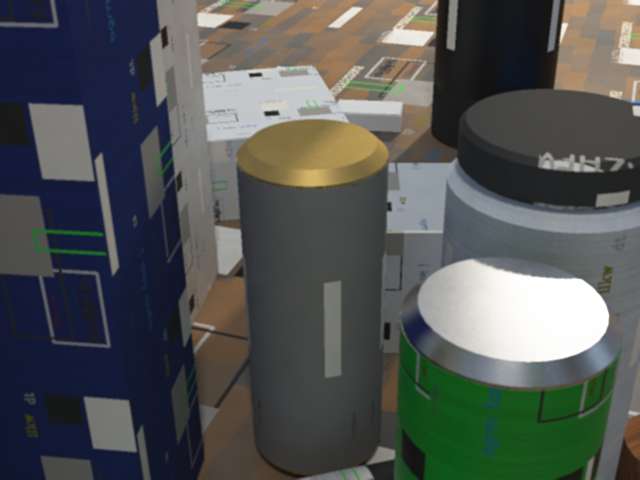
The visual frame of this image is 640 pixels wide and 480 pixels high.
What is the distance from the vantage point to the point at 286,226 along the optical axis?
0.932 feet

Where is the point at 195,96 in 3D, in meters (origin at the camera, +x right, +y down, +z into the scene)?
(-0.060, -0.069, 0.413)

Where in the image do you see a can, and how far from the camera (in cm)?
(314, 290), 29.5 cm

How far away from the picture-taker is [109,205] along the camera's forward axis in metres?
0.231

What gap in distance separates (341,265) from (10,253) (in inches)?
4.27

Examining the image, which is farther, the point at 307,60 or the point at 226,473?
the point at 307,60

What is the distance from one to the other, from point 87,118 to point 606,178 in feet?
0.463

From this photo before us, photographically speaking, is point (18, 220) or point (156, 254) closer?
point (18, 220)

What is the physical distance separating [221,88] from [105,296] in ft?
1.205

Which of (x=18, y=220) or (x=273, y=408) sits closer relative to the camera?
(x=18, y=220)

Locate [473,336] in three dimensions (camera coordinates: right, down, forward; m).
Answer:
(0.035, 0.022, 0.196)

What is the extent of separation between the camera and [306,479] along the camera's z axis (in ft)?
0.980

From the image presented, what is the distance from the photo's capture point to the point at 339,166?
27.9cm

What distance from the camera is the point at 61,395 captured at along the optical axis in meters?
0.258

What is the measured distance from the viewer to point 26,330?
0.247 m

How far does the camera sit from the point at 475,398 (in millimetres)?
191

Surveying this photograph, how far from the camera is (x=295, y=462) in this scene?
0.335m
